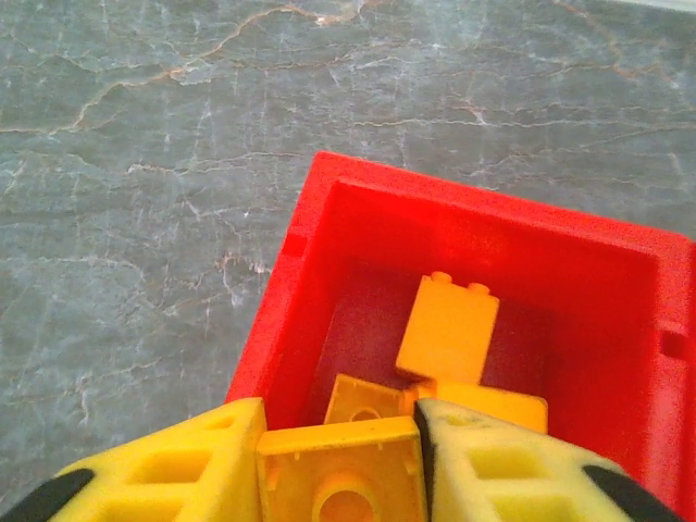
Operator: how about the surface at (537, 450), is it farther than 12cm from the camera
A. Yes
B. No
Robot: B
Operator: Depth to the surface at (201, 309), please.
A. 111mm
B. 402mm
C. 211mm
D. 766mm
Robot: C
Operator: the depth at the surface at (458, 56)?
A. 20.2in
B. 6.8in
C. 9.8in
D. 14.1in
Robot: C
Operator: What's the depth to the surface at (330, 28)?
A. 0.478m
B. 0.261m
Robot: B
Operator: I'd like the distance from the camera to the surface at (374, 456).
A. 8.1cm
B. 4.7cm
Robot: A
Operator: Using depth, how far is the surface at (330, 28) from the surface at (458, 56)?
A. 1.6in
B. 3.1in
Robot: B
